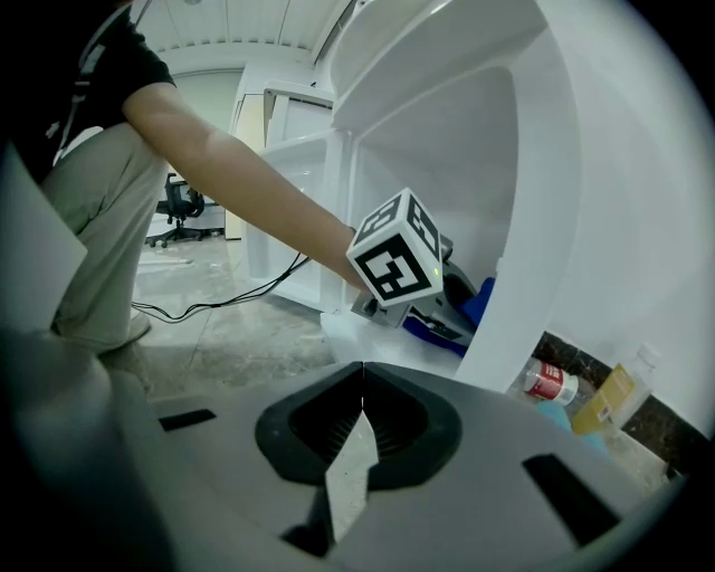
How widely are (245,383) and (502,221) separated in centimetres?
44.8

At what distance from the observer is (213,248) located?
105.5 centimetres

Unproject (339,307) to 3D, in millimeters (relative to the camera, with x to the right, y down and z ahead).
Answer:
(-39, 51, 329)

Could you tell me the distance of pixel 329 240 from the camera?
0.588 feet

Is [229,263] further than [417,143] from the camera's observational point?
Yes

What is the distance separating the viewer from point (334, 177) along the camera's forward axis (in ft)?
0.829

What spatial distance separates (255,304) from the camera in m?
0.421

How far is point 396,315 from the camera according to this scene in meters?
0.172

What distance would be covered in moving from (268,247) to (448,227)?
42.3 centimetres

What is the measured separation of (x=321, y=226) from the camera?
175 millimetres

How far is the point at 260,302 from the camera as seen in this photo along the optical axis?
17.14 inches

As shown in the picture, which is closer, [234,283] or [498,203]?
[498,203]

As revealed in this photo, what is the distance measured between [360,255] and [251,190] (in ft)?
0.461

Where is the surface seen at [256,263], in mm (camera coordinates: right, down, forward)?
(-278, -51, 414)

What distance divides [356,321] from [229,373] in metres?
0.238

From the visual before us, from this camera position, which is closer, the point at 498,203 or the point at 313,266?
the point at 498,203

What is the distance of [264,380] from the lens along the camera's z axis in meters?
0.220

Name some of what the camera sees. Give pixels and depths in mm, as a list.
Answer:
- cloth [483, 301]: 168 mm
